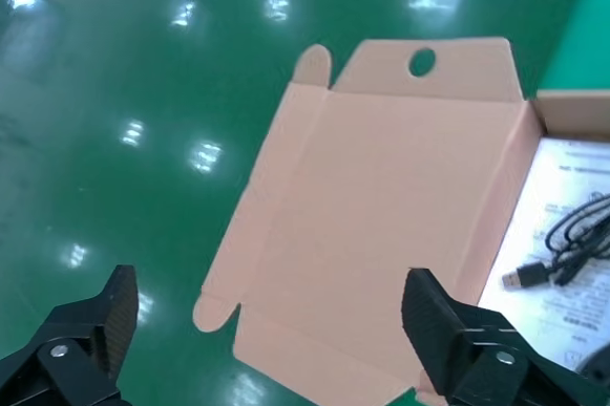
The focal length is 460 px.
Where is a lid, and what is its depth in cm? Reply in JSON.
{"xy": [387, 209], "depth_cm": 39.7}
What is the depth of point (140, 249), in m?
0.618
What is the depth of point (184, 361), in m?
0.503
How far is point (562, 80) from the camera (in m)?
0.368
